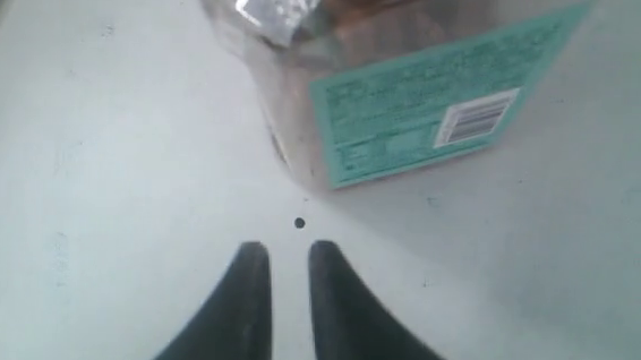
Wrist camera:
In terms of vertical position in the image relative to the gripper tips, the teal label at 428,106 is further up.
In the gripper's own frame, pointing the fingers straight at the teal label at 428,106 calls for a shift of 39 mm right and 29 mm up.
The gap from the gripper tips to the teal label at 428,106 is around 64 mm.
